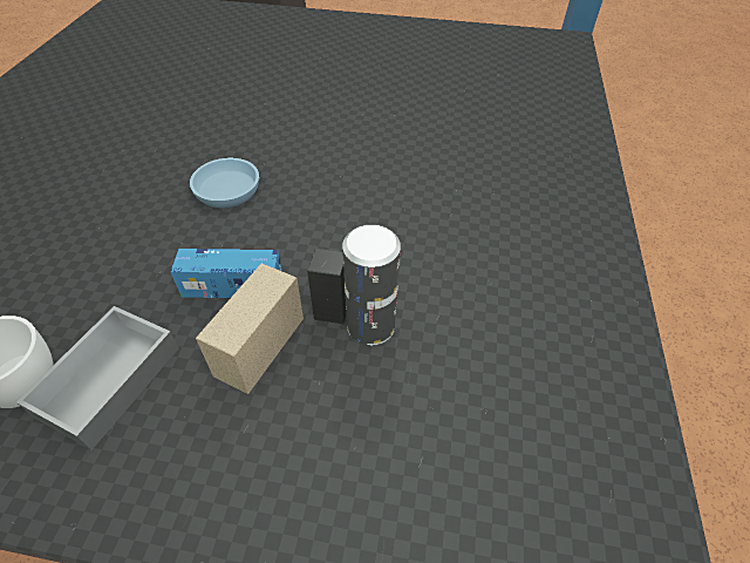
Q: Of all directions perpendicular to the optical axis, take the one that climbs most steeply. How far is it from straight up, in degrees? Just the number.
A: 50
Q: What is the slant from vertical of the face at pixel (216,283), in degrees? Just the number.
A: 0
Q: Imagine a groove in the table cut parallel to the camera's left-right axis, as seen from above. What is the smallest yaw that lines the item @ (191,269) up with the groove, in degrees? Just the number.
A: 1
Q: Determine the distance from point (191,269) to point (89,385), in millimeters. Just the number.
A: 153
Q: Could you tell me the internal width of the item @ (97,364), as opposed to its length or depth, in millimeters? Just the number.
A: 67
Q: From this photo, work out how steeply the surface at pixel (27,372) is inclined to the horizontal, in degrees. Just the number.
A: 88
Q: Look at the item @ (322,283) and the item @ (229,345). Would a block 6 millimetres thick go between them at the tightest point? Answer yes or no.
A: yes
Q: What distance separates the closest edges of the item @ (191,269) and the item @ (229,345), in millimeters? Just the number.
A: 9
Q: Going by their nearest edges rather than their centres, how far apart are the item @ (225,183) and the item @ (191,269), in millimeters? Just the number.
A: 114
